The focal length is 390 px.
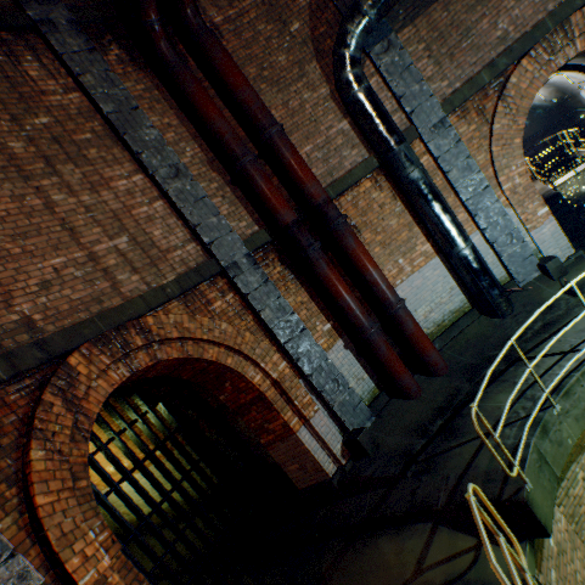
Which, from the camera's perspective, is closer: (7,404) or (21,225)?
(7,404)

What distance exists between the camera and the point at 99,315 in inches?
224

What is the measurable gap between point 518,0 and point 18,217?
32.4ft

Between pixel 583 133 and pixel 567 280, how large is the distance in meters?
15.8

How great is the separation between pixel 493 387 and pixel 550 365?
1.03 metres

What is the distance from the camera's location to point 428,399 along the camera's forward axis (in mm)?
7579

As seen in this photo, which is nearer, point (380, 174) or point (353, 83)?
point (353, 83)

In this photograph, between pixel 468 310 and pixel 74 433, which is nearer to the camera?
pixel 74 433

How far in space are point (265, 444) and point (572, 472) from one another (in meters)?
5.24

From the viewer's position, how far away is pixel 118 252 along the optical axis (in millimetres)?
6545

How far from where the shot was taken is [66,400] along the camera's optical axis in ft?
15.3

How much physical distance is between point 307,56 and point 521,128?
4.96m

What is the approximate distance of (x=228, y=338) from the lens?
6.84m

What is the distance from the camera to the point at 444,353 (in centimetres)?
853

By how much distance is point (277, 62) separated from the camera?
8.99 metres

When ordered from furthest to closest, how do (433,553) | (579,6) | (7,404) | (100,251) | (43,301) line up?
(579,6), (100,251), (43,301), (433,553), (7,404)

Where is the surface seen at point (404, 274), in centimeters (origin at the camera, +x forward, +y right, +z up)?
(893, 264, 39)

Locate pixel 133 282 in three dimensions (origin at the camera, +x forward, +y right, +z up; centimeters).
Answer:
(643, -247, 11)

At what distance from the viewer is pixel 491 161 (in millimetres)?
8754

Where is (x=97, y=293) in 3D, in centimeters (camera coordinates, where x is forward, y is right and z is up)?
(596, -278, -6)

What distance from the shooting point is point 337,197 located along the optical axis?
29.1ft

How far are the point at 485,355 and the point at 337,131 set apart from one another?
5863 mm

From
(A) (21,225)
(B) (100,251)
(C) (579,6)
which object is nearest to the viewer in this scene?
(A) (21,225)
